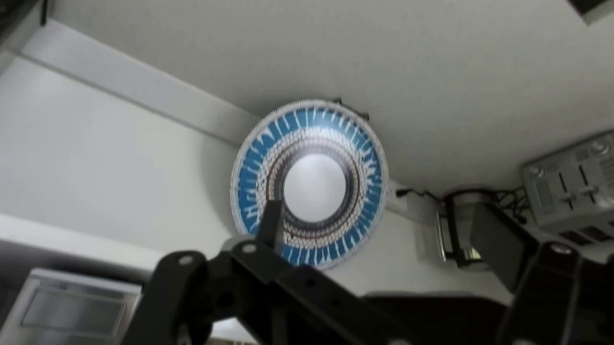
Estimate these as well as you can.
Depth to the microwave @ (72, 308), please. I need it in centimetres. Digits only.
29.1
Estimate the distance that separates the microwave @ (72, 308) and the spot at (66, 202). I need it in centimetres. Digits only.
45.7
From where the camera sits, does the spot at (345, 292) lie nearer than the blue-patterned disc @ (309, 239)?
Yep
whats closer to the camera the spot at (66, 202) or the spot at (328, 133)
spot at (66, 202)
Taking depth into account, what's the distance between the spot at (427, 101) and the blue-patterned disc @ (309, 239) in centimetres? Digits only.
43.6
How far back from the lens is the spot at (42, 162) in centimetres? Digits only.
66.4
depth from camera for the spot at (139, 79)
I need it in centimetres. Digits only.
80.8
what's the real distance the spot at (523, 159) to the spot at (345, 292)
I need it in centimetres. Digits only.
108.0
